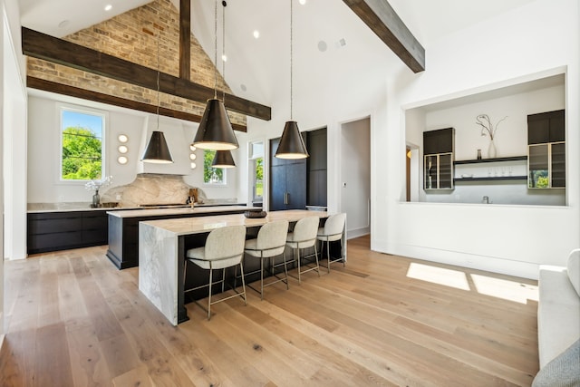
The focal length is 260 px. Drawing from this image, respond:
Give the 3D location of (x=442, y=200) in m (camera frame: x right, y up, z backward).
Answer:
(3.61, -0.17, -6.05)

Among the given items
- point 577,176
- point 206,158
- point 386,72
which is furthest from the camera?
point 206,158

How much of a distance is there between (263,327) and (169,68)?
6957 mm

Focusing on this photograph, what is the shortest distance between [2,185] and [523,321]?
178 inches

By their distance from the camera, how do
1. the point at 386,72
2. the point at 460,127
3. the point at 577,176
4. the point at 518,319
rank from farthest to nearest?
the point at 460,127
the point at 386,72
the point at 577,176
the point at 518,319

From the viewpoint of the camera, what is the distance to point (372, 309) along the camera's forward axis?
8.44 ft

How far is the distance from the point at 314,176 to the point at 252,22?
3.70 meters

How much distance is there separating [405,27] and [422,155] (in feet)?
10.4

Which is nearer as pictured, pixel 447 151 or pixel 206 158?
pixel 447 151

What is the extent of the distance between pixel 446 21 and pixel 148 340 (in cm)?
548

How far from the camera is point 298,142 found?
354 centimetres

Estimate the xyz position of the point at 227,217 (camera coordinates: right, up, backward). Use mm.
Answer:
(-877, -341, -3564)

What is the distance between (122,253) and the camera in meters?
3.88

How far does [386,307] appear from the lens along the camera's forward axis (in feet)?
8.56

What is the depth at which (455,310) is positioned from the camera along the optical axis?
256 centimetres

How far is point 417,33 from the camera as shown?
4148mm

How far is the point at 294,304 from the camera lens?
2.71 metres

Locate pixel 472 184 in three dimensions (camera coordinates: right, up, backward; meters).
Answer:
(4.01, 0.20, -5.61)

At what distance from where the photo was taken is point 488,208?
379 centimetres

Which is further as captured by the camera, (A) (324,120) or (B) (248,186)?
(B) (248,186)

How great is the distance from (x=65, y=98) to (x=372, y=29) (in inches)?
241

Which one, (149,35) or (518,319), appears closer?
(518,319)

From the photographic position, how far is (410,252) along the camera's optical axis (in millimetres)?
4539
